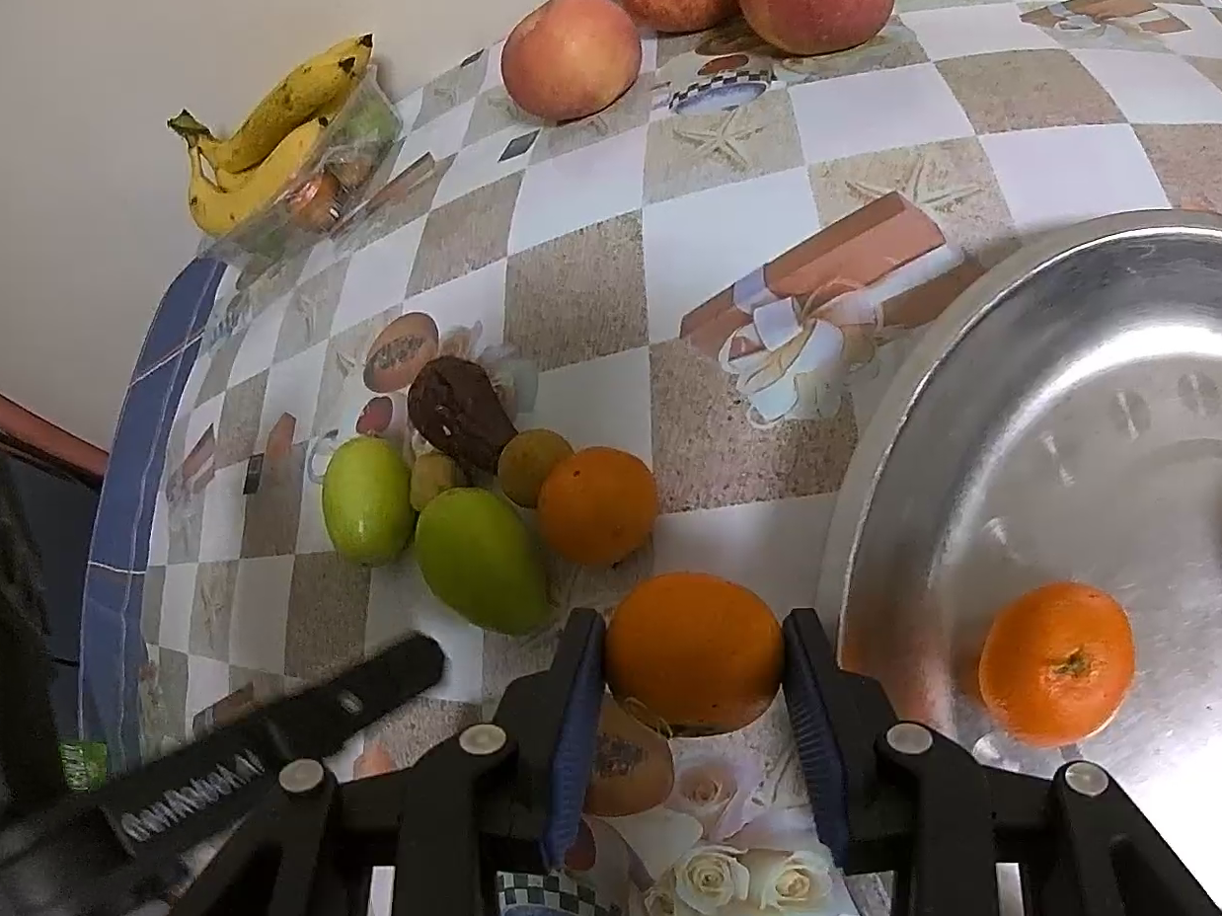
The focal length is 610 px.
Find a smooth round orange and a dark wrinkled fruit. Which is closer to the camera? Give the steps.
Smooth round orange: pixel (1060, 649), depth ≈ 10.8 cm
Dark wrinkled fruit: pixel (451, 401), depth ≈ 20.4 cm
Comparison: 10.8 < 20.4
Answer: smooth round orange
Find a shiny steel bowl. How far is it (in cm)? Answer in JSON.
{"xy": [1093, 419], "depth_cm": 14.5}
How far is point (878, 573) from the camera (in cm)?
13.7
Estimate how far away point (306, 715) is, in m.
0.105
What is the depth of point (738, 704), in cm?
10.5
